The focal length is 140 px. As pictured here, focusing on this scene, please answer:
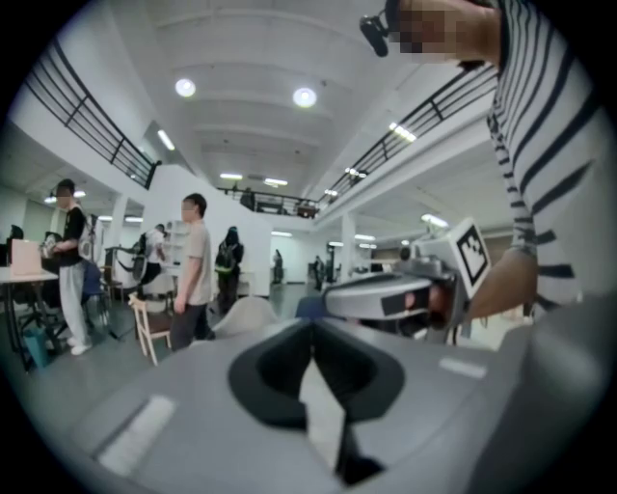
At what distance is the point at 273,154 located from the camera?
19.434 feet

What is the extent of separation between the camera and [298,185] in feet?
28.141

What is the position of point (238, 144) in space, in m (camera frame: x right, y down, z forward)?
(-3.053, -4.406, 5.136)

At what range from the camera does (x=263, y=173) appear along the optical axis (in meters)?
7.232

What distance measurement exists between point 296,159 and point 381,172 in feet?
17.439

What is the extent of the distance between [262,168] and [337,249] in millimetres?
5599

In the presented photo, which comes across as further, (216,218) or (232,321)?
(216,218)

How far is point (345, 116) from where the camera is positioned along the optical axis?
11.844ft

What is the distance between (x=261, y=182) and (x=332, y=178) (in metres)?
4.133

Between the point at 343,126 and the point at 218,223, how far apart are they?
4.760 metres

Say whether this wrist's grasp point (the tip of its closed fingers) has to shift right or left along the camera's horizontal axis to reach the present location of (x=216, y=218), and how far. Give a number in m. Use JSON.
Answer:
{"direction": "left", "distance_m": 2.378}

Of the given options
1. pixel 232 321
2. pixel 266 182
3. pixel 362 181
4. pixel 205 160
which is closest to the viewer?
pixel 232 321

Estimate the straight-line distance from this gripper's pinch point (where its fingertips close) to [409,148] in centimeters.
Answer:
250.4

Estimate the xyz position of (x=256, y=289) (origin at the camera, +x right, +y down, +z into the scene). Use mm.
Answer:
(-1377, 1142, 3595)

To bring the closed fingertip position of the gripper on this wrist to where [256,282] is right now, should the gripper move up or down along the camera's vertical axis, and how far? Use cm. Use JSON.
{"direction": "down", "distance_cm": 88.4}

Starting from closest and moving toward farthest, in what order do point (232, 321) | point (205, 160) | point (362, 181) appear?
point (232, 321) < point (362, 181) < point (205, 160)

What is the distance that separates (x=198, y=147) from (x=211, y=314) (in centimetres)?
690.8

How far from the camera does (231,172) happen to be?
6.938 metres

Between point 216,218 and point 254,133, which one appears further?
point 254,133

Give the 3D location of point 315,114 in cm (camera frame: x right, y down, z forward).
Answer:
(21.1, -453.2, 396.2)

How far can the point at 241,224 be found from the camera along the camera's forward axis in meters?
3.563

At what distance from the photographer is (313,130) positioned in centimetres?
466.8

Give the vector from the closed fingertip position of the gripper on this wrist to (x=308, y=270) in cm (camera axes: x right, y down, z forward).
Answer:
(-7.5, 100.0, 612.2)

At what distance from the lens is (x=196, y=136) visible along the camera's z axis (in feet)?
14.104

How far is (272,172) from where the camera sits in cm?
717.7

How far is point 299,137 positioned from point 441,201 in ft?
17.570

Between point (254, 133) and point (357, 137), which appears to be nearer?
point (357, 137)
